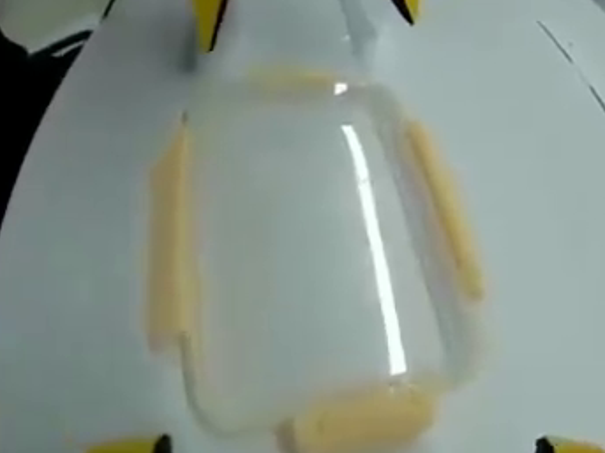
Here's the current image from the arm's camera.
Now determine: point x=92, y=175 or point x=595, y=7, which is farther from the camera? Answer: point x=595, y=7
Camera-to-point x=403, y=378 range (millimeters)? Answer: Roughly 155 mm from the viewpoint.
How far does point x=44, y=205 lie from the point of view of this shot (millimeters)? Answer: Roughly 183 mm.
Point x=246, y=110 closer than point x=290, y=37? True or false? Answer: True
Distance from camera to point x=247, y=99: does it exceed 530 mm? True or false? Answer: False
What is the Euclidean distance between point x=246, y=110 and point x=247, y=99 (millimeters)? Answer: Estimated: 11 mm.
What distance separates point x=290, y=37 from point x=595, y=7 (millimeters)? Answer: About 1116 mm apart.
